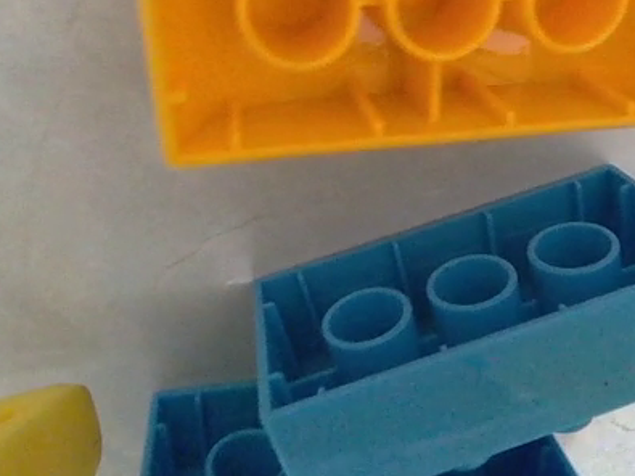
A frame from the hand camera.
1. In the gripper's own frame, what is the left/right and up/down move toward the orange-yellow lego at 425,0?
right: 0.005 meters and up: 0.058 meters
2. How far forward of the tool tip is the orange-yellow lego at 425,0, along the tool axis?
0.012 meters
